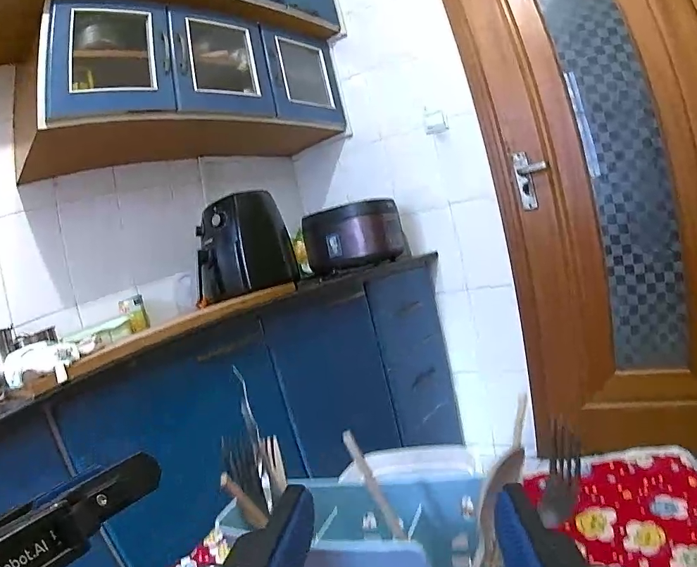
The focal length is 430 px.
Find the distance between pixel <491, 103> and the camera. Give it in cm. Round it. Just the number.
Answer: 126
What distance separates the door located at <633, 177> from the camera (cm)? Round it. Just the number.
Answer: 105
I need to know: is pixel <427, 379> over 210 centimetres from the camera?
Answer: no
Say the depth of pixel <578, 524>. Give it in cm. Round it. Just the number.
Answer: 30
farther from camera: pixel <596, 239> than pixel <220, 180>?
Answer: no
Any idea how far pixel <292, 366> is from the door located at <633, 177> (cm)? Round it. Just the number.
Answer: 108
